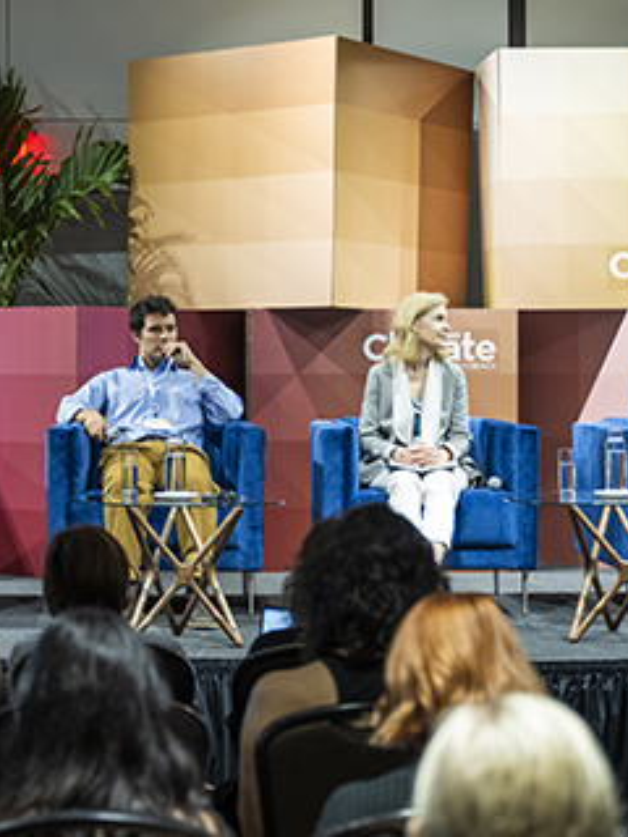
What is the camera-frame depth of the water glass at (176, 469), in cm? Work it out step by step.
Opposite edges: (176, 442), (176, 491)
Physical size across the line of sight ≈ 17.9 cm
Apparent size = 491 − 442 = 49 px
Focal length ≈ 1390 px
Distance from the camera = focal length × physical size ÷ apparent size = 1390 × 17.9 ÷ 49 = 507.8 cm
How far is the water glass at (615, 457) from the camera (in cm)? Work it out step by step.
Opposite edges: (615, 430), (615, 492)
Physical size across the line of sight ≈ 22.4 cm
Apparent size = 492 − 430 = 62 px
Distance from the camera = focal length × physical size ÷ apparent size = 1390 × 22.4 ÷ 62 = 502.2 cm
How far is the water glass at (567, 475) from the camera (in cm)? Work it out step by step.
Opposite edges: (565, 447), (567, 503)
Physical size across the line of sight ≈ 19.8 cm
Apparent size = √((567 − 565)² + (503 − 447)²) = 56 px
Distance from the camera = focal length × physical size ÷ apparent size = 1390 × 19.8 ÷ 56 = 491.5 cm
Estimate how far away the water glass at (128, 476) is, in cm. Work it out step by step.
Opposite edges: (129, 447), (129, 506)
Physical size across the line of sight ≈ 21.1 cm
Apparent size = 506 − 447 = 59 px
Distance from the camera = focal length × physical size ÷ apparent size = 1390 × 21.1 ÷ 59 = 497.1 cm
